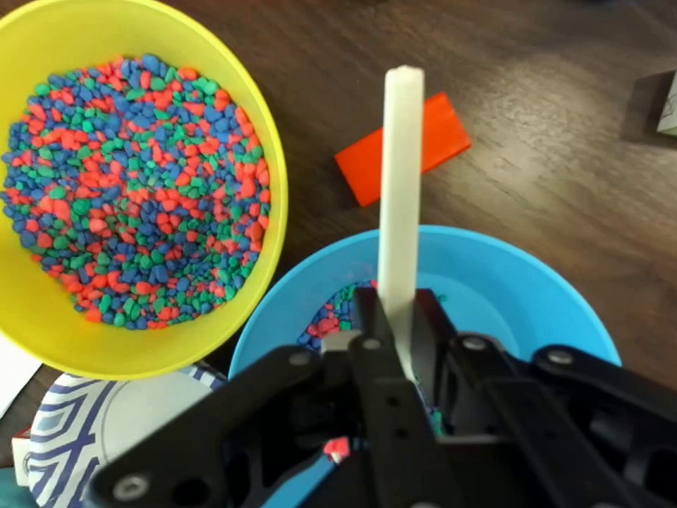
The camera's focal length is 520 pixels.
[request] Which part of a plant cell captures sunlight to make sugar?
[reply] The chloroplast
[request] how far away is the red block at (444, 137) from the point at (402, 176)
A rough figure will do. Tell me briefly.
[reply] approx 4 in
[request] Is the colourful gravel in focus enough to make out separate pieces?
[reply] Yes, separate pieces are visible
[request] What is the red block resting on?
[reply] A dark wooden surface
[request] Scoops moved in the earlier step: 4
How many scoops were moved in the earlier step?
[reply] In the earlier step, 4 scoops were moved.
[request] what depth is the point at (402, 176) at
A rough figure will do. Tell me briefly.
[reply] 6 in or so.
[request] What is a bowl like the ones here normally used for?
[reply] A bowl is normally used for holding food or other loose items.
